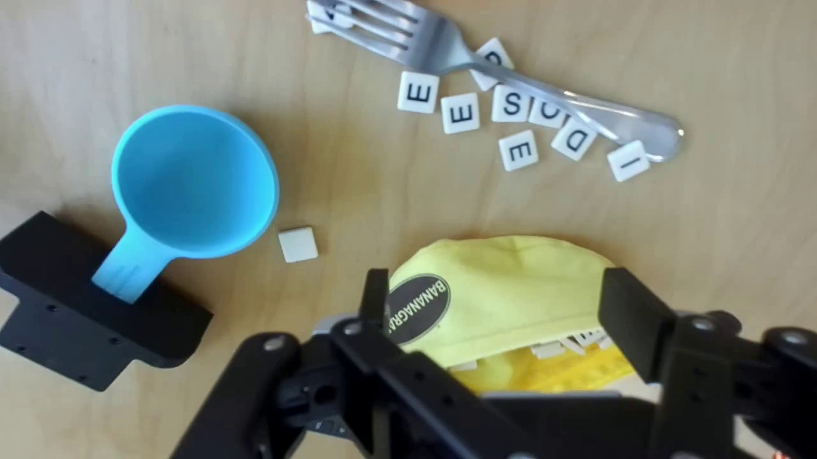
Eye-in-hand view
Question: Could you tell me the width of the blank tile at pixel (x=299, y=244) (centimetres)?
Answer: ~2.0 centimetres

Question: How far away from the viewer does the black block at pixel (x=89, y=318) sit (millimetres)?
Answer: ~219 millimetres

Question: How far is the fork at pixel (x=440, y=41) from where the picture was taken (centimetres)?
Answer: ~22.4 centimetres

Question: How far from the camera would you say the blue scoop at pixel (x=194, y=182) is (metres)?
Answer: ~0.237 metres

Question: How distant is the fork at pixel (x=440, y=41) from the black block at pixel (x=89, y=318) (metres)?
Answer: ~0.211 metres

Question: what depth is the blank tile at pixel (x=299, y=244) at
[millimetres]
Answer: ~262 millimetres

